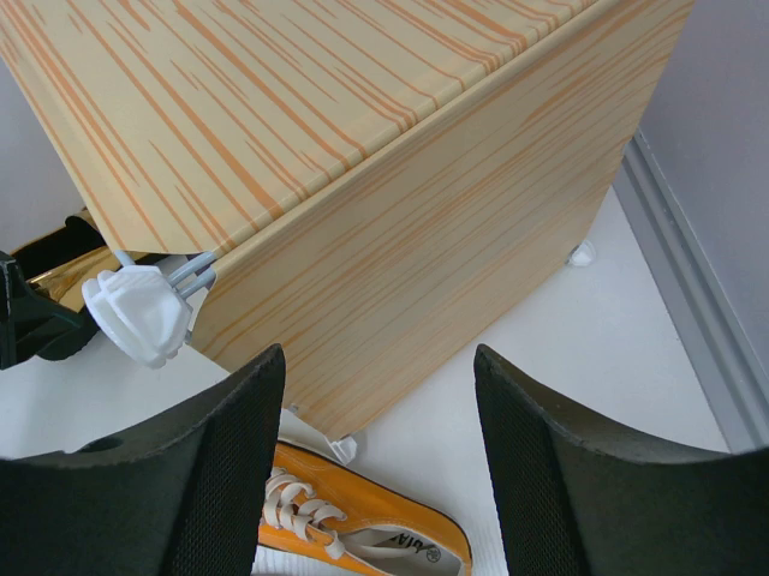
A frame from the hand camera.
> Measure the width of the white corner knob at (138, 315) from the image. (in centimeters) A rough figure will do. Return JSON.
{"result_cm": 2}
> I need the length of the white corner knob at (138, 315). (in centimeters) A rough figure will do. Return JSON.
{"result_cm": 3}
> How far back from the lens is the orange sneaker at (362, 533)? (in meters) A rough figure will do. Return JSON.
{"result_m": 0.36}
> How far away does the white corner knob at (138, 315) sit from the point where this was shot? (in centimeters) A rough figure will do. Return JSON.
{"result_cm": 14}
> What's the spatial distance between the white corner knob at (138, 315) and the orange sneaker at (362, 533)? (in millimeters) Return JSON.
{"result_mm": 288}
